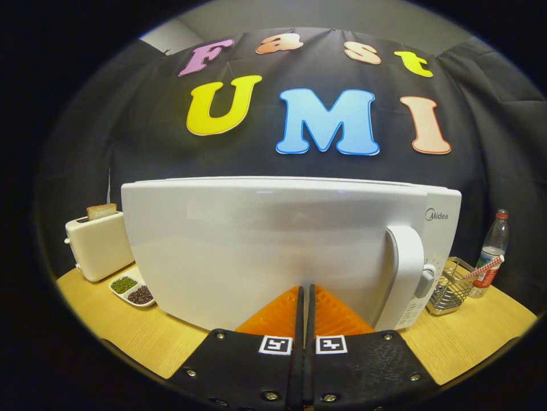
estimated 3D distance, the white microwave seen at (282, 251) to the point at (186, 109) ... 787 millimetres
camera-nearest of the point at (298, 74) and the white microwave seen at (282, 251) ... The white microwave seen at (282, 251)
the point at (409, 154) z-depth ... 470 millimetres
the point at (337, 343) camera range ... 56 millimetres
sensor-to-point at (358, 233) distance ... 123 millimetres
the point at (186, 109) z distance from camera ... 615 millimetres
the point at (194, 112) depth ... 613 millimetres
